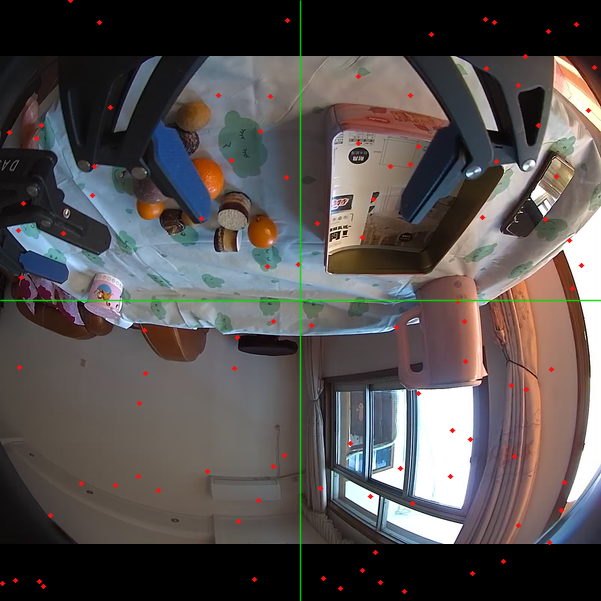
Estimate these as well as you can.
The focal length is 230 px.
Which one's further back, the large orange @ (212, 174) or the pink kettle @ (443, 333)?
The pink kettle.
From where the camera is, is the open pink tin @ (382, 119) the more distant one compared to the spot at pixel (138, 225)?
Nope.
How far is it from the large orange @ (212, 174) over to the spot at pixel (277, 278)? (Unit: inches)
9.1 inches.
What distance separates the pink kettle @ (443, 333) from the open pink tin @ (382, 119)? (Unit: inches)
15.0 inches.
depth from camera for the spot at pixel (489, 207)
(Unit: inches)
8.4 inches.
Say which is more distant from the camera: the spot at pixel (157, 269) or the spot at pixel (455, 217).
The spot at pixel (157, 269).
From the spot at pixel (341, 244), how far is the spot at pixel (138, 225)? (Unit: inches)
11.4 inches.
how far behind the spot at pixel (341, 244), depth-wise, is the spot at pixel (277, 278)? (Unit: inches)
3.3 inches.
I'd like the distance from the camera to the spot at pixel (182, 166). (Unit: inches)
2.8 inches.
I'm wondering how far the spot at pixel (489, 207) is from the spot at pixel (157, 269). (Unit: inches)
21.1 inches.
